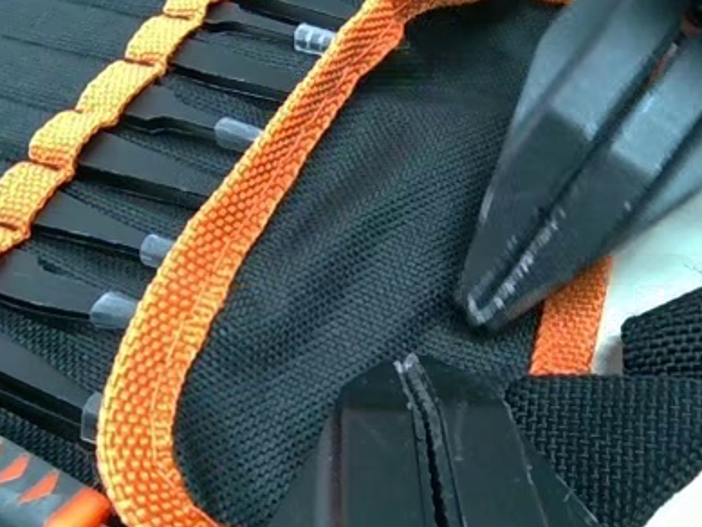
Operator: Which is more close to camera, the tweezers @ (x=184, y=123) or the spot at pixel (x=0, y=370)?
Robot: spot at pixel (x=0, y=370)
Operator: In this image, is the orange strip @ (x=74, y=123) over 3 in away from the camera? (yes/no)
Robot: Yes
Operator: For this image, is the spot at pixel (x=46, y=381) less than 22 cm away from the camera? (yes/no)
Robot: Yes
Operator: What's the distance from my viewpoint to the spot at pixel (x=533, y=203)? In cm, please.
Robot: 11.1
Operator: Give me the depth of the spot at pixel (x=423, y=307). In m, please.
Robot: 0.110
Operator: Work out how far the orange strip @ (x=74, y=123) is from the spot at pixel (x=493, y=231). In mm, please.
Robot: 81
